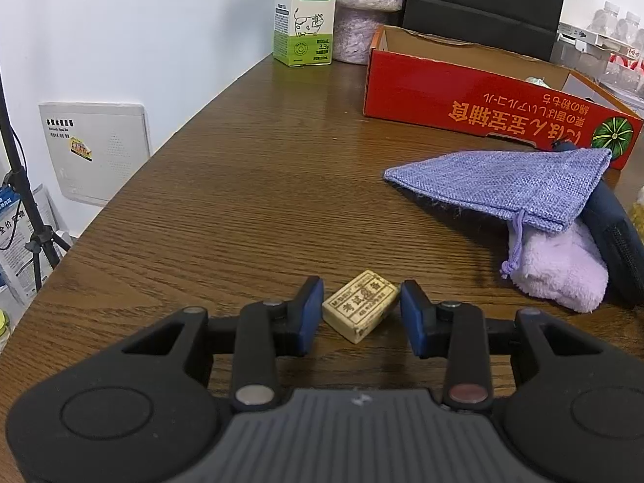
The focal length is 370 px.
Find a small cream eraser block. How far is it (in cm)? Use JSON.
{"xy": [360, 306], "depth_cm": 15.1}
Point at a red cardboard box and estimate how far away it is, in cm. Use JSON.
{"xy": [487, 103], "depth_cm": 34.4}
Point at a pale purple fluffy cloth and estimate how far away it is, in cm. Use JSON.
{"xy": [560, 264], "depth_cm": 16.8}
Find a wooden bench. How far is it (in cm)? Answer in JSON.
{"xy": [247, 196], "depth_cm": 23.5}
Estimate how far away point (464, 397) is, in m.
0.06
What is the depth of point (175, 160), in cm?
26.0
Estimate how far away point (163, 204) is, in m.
0.21
